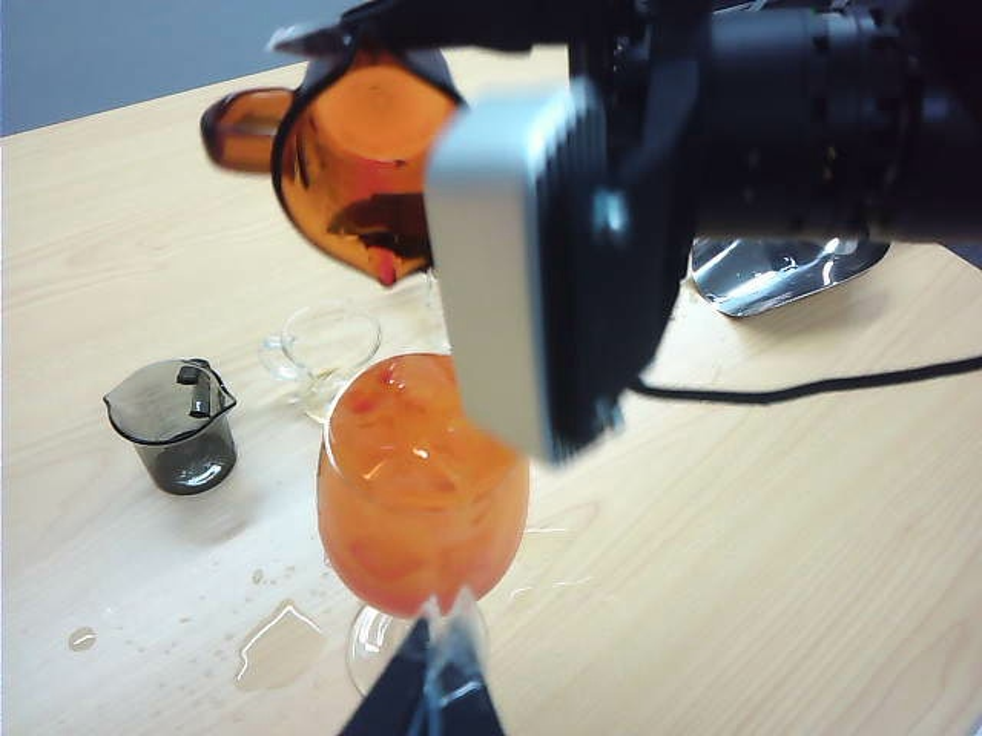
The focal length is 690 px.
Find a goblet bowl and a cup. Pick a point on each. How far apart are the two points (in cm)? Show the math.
Goblet bowl: at (424, 499), depth ≈ 20.5 cm
Cup: at (361, 161), depth ≈ 19.2 cm
Offset across the image ≈ 9.7 cm
Depth offset = 20.5 - 19.2 = 1.3 cm
Straight-line distance = sqrt(offset across the image^2 + depth offset^2) = sqrt(9.7^2 + 1.3^2) = 9.8 cm
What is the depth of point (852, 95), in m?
0.162
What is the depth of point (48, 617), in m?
0.364
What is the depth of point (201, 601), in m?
0.378
